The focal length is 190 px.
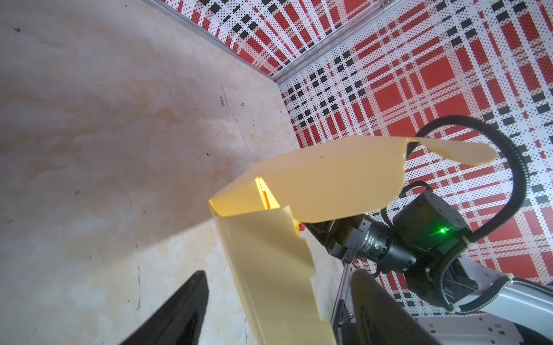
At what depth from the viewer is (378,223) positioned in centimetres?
28.1

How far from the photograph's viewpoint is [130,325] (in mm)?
180

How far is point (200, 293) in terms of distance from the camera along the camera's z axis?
8.6cm

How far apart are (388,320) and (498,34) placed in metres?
0.840

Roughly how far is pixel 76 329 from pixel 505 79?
945mm

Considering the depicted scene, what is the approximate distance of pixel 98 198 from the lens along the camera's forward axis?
190 millimetres

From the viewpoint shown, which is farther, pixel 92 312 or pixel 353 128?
pixel 353 128

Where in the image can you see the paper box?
(329, 179)

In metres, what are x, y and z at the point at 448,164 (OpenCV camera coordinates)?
(0.536, -0.017, 0.621)

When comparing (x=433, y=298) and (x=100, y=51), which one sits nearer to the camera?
(x=100, y=51)

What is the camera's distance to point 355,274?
92 millimetres

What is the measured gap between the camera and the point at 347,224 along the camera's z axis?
25.9 centimetres

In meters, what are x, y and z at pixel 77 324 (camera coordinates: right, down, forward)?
(-0.161, 0.115, 0.154)

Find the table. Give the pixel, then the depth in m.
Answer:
(150, 209), 0.226 m

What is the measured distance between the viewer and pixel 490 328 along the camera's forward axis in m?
0.357

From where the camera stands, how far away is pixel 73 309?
6.09 inches

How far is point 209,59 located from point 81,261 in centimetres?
39.5

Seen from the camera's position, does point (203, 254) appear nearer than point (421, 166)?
Yes

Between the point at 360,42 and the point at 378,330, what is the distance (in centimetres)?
81.2
